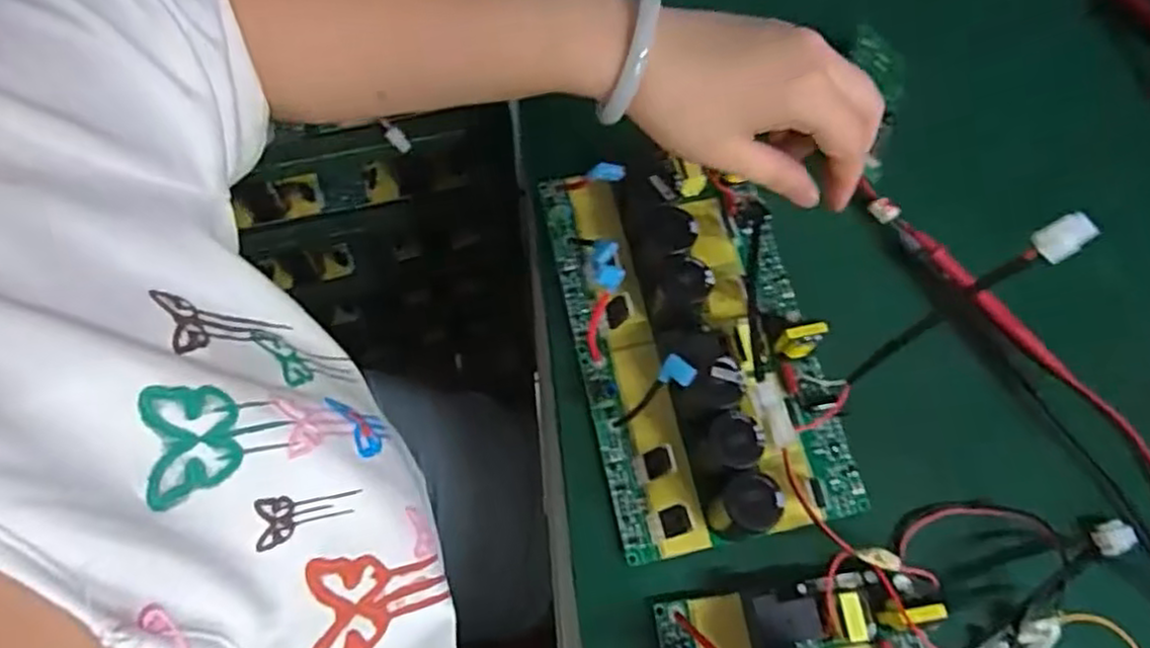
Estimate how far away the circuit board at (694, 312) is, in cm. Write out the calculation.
Endpoints: (652, 162), (749, 537)
Physical size ≈ 22.2 cm
Size in the image = sqrt((749 - 652)^2 + (537 - 162)^2) = 387 px
Focal length ≈ 710 px
Distance = focal length * physical size / size in the image = 710 * 22.2 / 387 = 40.7 cm
